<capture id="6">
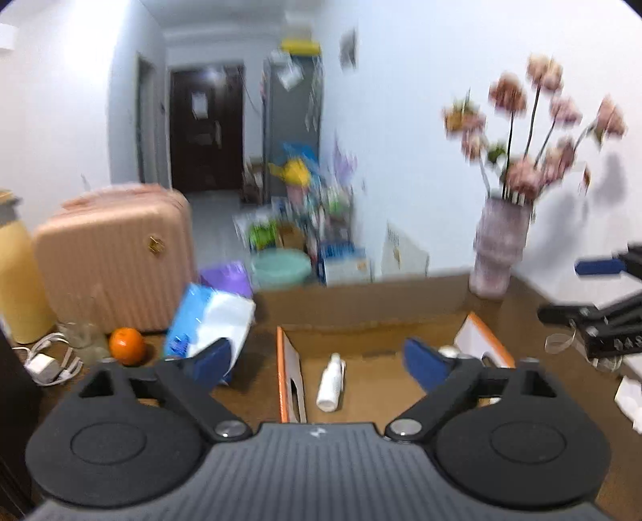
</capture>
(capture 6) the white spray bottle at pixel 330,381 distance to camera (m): 0.40
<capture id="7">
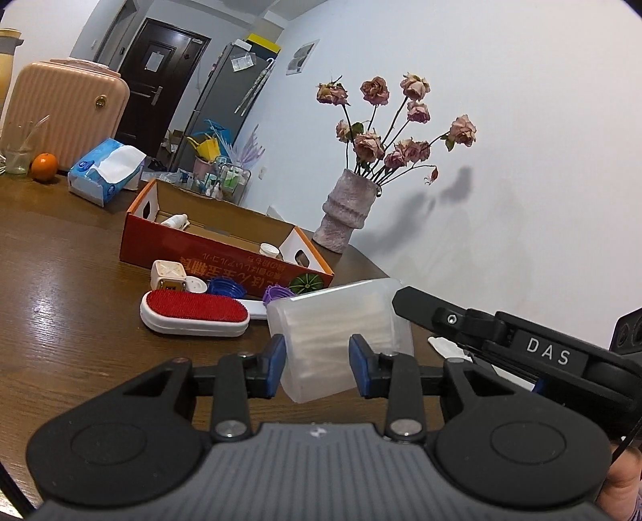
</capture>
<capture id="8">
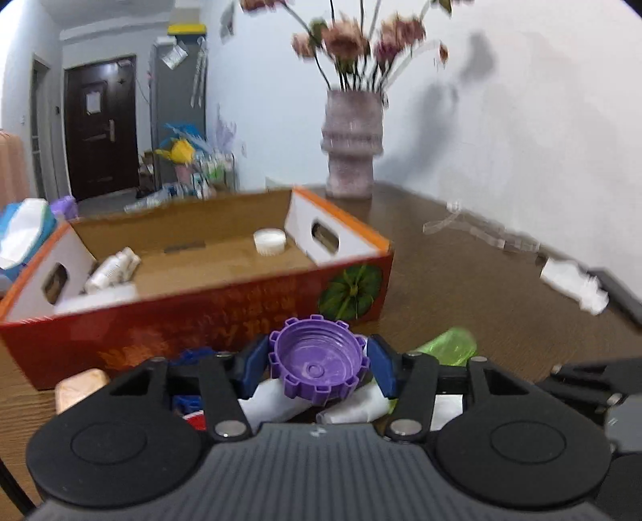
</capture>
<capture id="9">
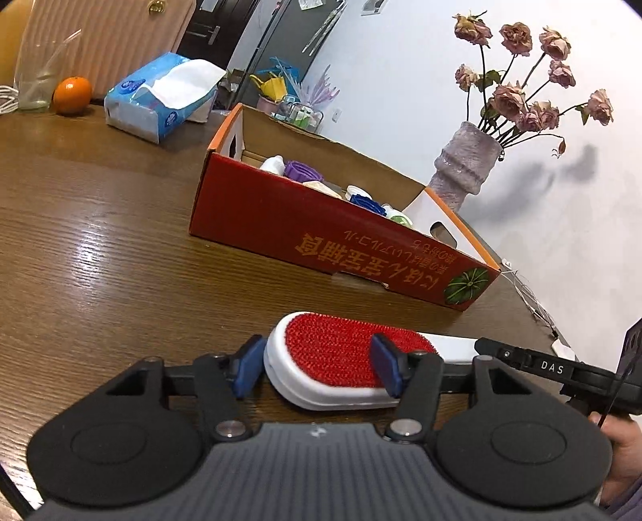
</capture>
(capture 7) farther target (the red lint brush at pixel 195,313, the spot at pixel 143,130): spot at pixel 143,130
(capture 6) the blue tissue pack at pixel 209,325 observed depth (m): 0.41
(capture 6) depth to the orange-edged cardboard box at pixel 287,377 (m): 0.36
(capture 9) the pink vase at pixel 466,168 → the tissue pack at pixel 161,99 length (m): 0.63
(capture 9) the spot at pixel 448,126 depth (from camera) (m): 1.00
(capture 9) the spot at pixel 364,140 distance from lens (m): 1.49
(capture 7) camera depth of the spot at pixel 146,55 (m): 3.13
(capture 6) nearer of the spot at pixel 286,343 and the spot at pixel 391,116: spot at pixel 286,343
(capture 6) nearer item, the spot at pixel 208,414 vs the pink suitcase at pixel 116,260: spot at pixel 208,414
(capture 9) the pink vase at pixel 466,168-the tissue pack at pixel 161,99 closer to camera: tissue pack
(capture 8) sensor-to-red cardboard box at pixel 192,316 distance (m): 0.19
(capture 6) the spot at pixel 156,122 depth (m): 3.32
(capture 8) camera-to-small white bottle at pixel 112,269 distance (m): 0.28
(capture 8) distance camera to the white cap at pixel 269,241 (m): 0.38
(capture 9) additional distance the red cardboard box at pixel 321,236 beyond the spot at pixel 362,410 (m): 0.08
